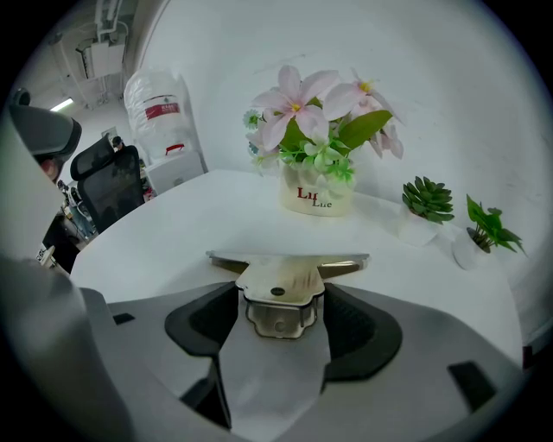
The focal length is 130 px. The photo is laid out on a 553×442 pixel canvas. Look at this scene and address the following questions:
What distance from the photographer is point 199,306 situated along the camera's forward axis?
0.166 ft

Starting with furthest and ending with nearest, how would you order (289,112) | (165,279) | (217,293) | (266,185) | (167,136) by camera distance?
(167,136) > (266,185) > (165,279) > (289,112) > (217,293)

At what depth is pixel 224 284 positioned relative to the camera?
0.08m

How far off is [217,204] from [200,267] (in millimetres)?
153

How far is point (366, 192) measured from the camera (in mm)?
280

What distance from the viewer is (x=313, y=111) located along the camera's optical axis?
0.08 metres

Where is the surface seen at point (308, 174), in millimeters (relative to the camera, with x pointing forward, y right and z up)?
(152, 38, 56)

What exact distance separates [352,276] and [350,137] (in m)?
0.14

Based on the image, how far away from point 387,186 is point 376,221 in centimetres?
14.3

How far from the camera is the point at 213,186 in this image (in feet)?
1.12

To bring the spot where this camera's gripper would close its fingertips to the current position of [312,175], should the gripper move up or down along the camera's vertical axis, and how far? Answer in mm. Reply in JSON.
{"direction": "up", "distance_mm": 107}

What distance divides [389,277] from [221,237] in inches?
8.31

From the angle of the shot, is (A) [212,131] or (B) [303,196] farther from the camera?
(A) [212,131]

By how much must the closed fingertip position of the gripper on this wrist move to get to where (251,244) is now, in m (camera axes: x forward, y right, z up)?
(0.056, -0.026, 0.022)

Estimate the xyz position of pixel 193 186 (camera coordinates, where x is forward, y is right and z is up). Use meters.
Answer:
(0.370, -0.269, 0.110)

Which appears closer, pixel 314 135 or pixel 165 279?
pixel 314 135

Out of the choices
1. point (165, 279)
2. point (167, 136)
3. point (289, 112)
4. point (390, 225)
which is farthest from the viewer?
point (167, 136)

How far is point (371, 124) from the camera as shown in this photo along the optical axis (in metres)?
0.08

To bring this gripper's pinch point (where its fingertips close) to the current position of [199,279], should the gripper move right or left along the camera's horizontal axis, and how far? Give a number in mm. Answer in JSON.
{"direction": "left", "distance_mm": 80}

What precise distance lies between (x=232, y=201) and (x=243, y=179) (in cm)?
13.4

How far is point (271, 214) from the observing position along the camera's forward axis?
0.693 ft

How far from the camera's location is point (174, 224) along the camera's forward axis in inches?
8.41

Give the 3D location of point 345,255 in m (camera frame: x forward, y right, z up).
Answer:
(0.134, 0.075, -0.039)

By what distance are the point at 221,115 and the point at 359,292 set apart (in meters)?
0.60

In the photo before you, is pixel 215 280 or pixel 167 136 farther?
pixel 167 136

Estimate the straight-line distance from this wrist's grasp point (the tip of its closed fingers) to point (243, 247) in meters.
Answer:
0.07

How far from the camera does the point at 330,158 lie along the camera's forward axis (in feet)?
0.28
